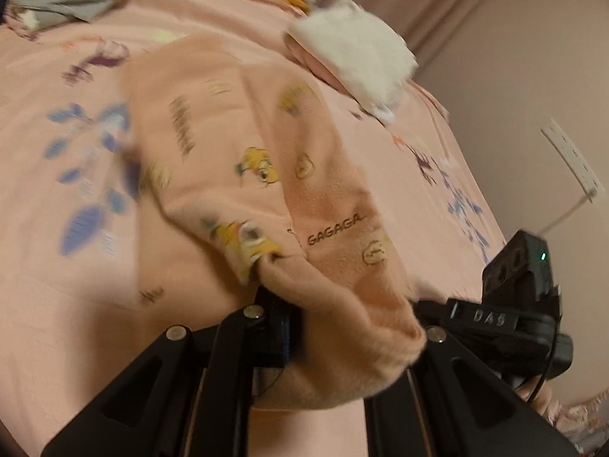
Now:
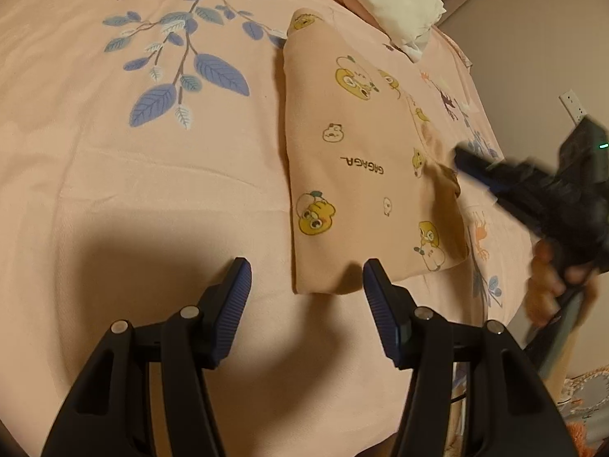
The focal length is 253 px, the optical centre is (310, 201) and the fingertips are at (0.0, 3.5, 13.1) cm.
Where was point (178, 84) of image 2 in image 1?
[104, 204]
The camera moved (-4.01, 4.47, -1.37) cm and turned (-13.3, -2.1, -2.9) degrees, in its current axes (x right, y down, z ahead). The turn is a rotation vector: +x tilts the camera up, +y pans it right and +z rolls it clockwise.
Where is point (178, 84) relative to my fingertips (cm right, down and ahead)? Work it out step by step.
Same point in image 1: (104, 204)
Lens distortion: too large to triangulate
Depth by eye ~ 13.9 cm
Right of the camera ~ -8.8 cm
Down from the camera ~ -7.8 cm
Offset = (right, down, depth) - fingertips = (-8.8, -7.8, 13.9) - (0.0, 3.5, 13.1) = (-8.8, -11.3, 0.8) cm
Between the fingers? no
